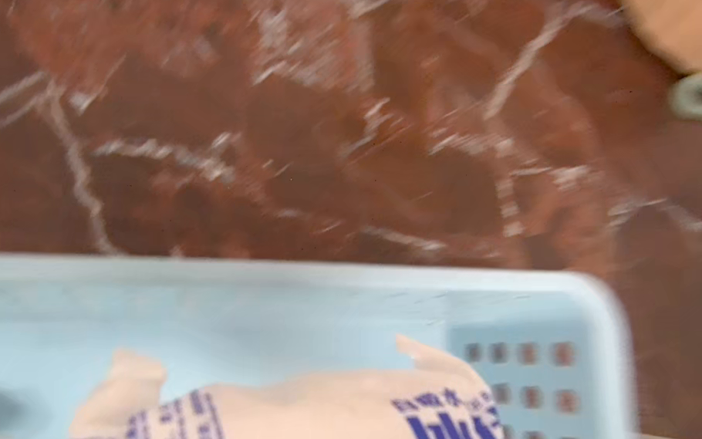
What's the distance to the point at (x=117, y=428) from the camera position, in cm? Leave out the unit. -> 6.3
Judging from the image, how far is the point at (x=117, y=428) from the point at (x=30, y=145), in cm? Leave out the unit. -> 16.6
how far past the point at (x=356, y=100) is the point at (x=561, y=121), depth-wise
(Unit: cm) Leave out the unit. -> 4.3
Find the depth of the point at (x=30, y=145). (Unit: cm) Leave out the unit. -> 19.1
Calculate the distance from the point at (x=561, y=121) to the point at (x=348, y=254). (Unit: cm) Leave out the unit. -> 14.2
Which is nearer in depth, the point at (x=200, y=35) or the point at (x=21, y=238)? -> point at (x=21, y=238)
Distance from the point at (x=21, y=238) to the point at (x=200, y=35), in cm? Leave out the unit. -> 10.7
